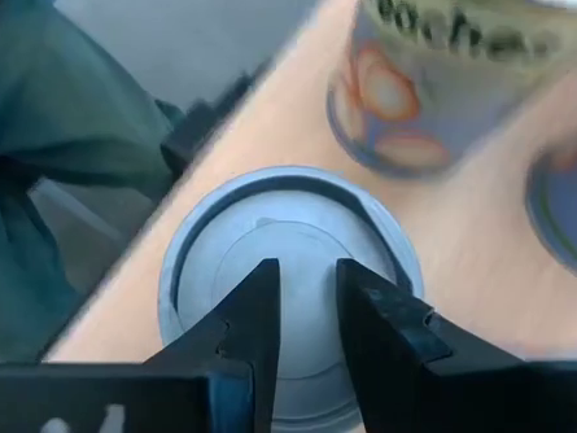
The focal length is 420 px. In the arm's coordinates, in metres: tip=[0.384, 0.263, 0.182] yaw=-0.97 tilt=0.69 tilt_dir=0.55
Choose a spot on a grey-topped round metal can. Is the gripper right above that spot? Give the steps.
Grey-topped round metal can: pixel (462, 42)
Going straight down, the gripper lands at: (312, 274)
Error right in the picture ≈ 0.033 m
Error up in the picture ≈ 0.050 m
Picture right, in the arm's axes = (cos(yaw), sin(yaw)) = (cos(-0.97), sin(-0.97)) = (0.565, -0.825)
Picture up, in the arm's axes = (-sin(yaw), cos(yaw)) = (0.825, 0.565)
Move = error right × picture right + error up × picture up = 0.033 × (0.565, -0.825) + 0.050 × (0.825, 0.565) = (0.060, 0.001) m
Target = tip + move = (0.384, 0.263) + (0.060, 0.001) = (0.444, 0.264) m
Distance to move = √(0.060² + 0.001²) = 0.060 m
Lined up (within 0.02 m)? 0.060 ≥ 0.02, so no
